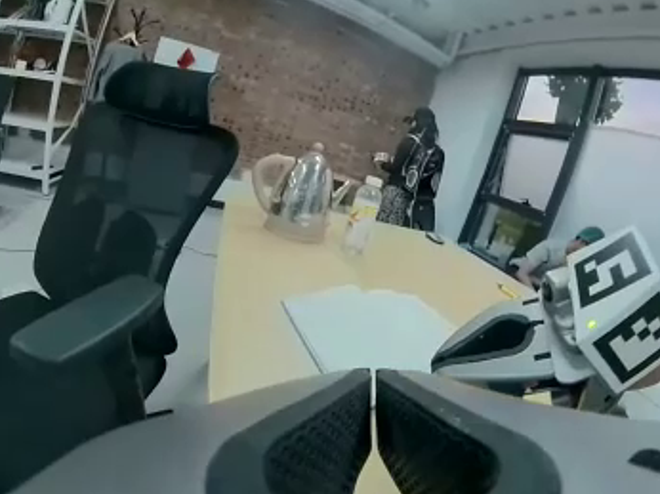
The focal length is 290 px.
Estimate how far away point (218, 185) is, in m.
0.636
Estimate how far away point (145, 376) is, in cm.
47.8
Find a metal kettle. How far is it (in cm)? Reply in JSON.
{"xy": [298, 201], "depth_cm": 67.7}
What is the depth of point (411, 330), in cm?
44.2
